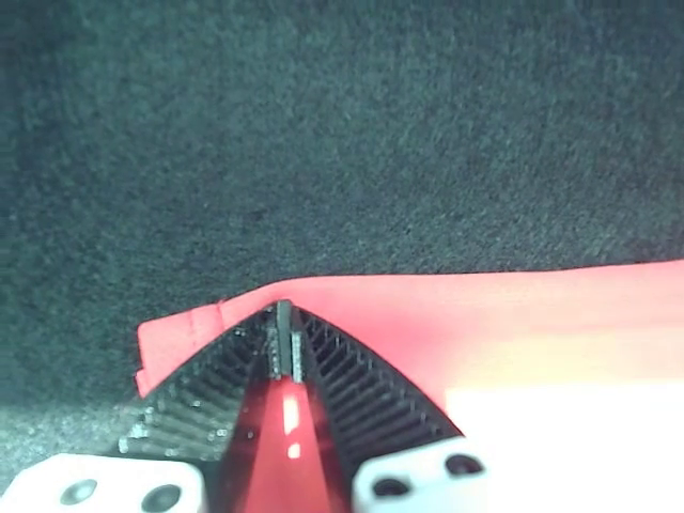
Order the point at (158, 495) and the point at (608, 414) by distance to the camera: which is closest?
the point at (158, 495)

Order the point at (448, 355) and the point at (176, 385) by distance to the camera: which is closest?
the point at (176, 385)

Order the point at (571, 358) and the point at (88, 460) by distance to the camera: which is closest?
the point at (88, 460)

